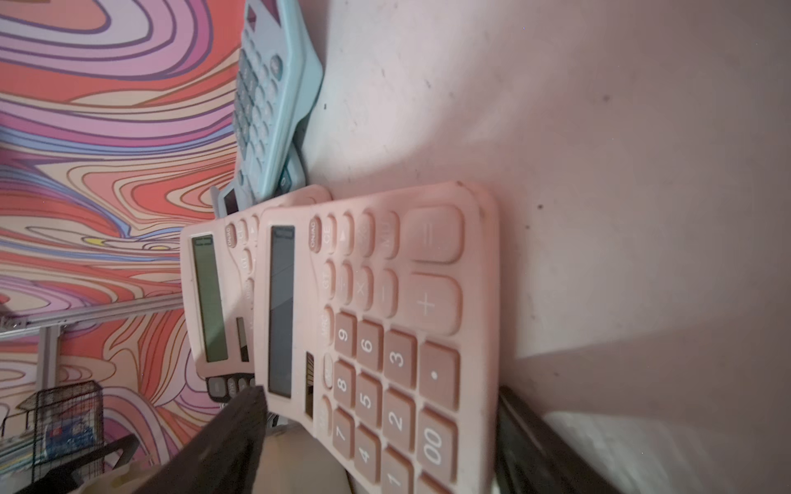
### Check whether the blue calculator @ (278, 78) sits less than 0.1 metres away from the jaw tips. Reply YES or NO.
NO

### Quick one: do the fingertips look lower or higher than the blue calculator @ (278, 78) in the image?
lower

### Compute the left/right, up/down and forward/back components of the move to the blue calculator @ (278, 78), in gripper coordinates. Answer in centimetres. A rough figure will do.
7 centimetres to the left, 10 centimetres up, 13 centimetres forward

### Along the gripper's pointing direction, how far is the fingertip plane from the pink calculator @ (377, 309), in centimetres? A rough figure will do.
2 centimetres

